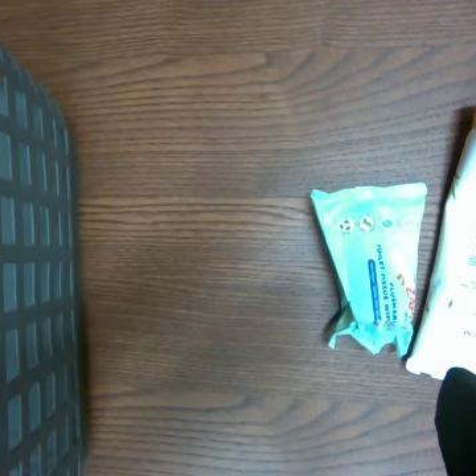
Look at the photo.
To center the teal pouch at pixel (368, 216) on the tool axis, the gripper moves 12.1 cm right and 5.1 cm down.
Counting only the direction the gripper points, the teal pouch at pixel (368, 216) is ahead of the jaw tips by 22.0 cm.
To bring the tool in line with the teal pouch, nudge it right.
